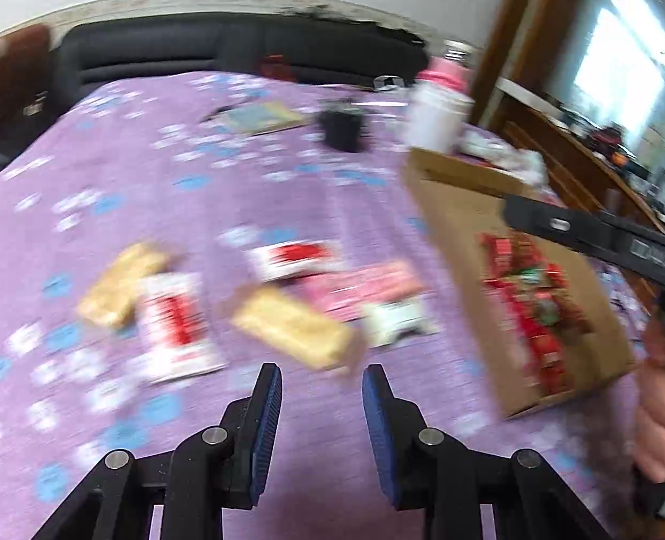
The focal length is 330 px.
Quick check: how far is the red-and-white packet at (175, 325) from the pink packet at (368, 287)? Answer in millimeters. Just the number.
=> 132
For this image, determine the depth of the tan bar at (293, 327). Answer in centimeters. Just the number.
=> 20.0
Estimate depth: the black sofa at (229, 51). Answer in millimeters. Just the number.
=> 1099
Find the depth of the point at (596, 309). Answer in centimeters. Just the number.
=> 29.3
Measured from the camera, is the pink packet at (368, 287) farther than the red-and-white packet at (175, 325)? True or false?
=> true
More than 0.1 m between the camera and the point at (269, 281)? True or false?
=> true
